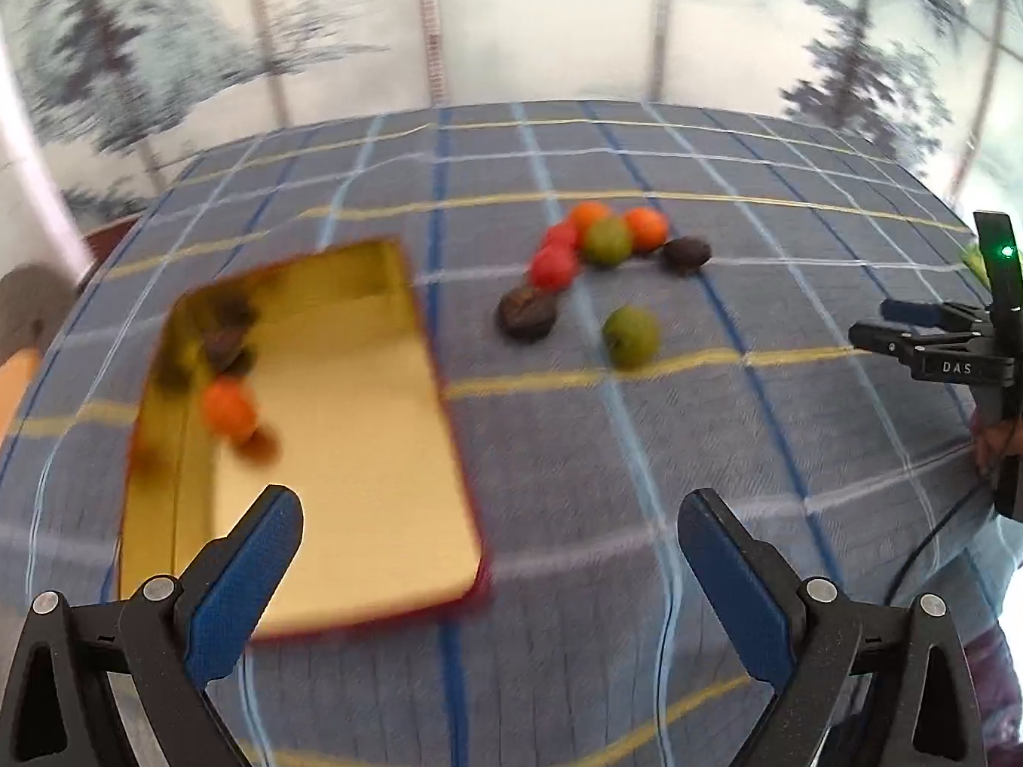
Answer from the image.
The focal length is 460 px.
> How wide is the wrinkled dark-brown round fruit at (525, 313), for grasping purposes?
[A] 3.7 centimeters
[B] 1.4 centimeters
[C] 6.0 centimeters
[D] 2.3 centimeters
[A] 3.7 centimeters
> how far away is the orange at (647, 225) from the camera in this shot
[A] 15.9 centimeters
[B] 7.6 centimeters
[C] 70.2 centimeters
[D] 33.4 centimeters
[D] 33.4 centimeters
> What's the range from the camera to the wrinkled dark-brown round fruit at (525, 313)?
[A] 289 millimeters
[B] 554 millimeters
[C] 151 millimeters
[A] 289 millimeters
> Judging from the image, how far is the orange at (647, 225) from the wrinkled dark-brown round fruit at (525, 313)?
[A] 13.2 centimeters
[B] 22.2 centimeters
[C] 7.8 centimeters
[A] 13.2 centimeters
